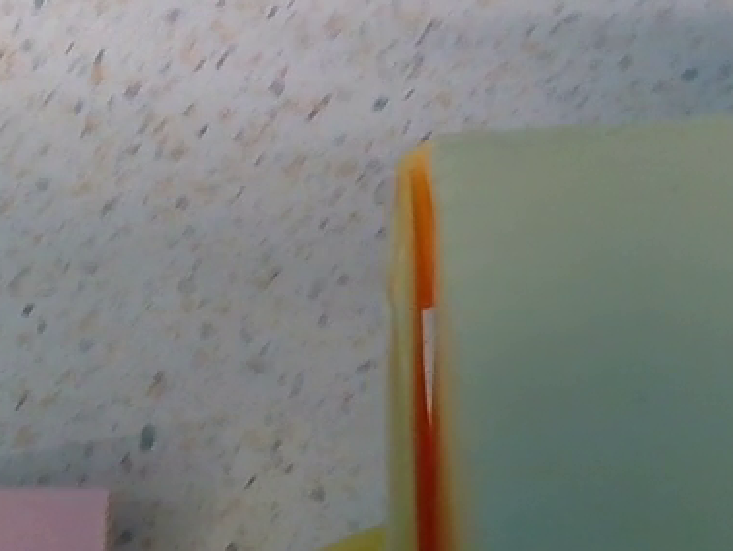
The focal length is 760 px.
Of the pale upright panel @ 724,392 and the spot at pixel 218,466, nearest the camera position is the pale upright panel @ 724,392.
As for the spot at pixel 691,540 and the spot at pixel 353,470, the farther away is the spot at pixel 353,470.
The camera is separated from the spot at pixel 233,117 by 18.5cm.
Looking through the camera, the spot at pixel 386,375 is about 15.9cm away.
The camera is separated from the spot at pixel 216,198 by 17.8cm.
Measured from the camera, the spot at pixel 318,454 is 15.5cm away.
